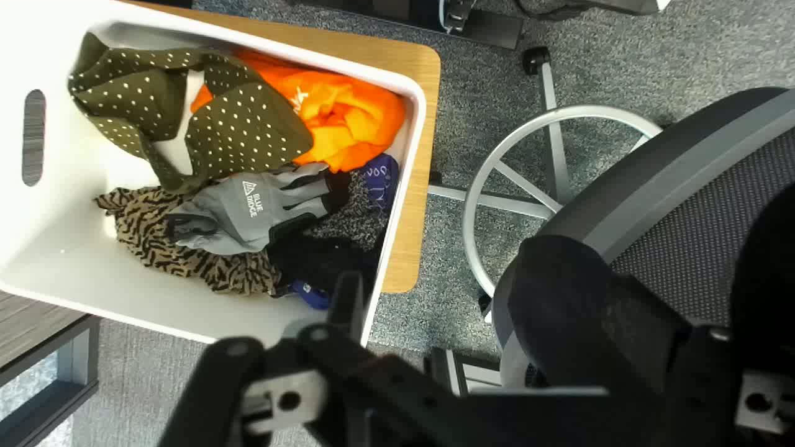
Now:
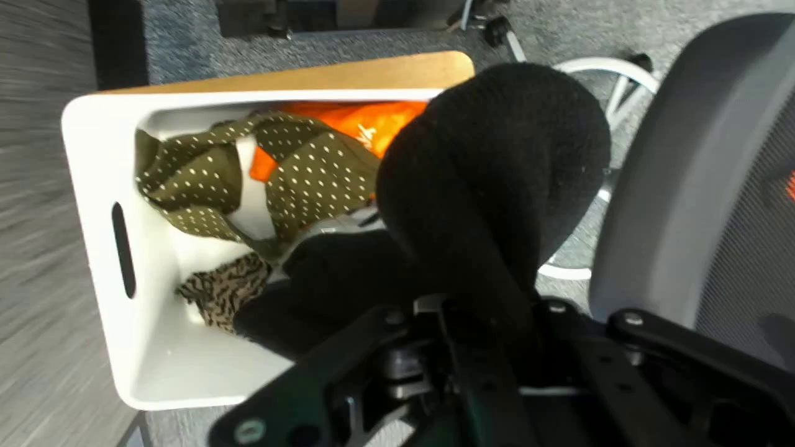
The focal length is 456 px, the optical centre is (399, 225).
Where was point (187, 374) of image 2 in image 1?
[65, 276]
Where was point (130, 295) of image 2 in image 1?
[29, 183]
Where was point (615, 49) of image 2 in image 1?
[656, 111]
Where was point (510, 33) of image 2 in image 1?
[546, 65]
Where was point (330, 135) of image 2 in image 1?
[259, 86]
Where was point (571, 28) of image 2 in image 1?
[616, 78]
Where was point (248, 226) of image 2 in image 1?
[176, 157]
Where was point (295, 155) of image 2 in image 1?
[224, 97]
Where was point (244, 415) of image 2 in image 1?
on the gripper
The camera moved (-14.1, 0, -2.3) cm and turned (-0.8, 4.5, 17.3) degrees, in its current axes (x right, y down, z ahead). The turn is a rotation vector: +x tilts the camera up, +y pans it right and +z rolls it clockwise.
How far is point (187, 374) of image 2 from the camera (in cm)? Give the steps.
Match in image 1: (65, 276)
Lens distortion: small
Without the rotation = (65, 276) rotated by (0.8, -4.5, -17.3) degrees = (40, 381)
Disparity in x = 40 - 187 = -147 px
Pixels from centre = 40 - 399 = -359 px
Depth = (focal length · move right - pixels from centre · move ahead) / disparity = (456 · (-14.1) - (-359) · (-2.3)) / (-147) = (-6429.6 - 825.7) / (-147) = -7255.3 / (-147) = 49.4 cm
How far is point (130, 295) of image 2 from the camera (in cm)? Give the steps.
Match in image 1: (29, 183)
Lens distortion: small
Without the rotation = (29, 183) rotated by (0.8, -4.5, -17.3) degrees = (-30, 299)
Disparity in x = -30 - 130 = -160 px
Pixels from centre = -30 - 399 = -429 px
Depth = (focal length · move right - pixels from centre · move ahead) / disparity = (456 · (-14.1) - (-429) · (-2.3)) / (-160) = (-6429.6 - 986.7) / (-160) = -7416.3 / (-160) = 46.4 cm
